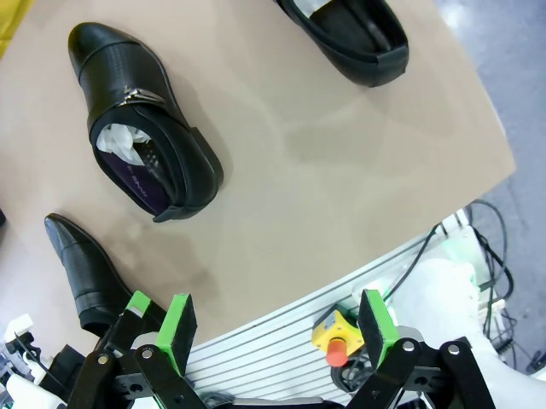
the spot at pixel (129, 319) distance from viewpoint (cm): 31
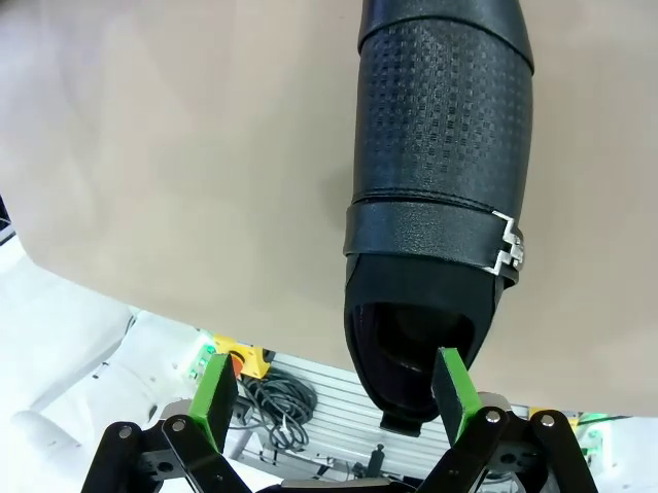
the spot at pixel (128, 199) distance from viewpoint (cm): 31
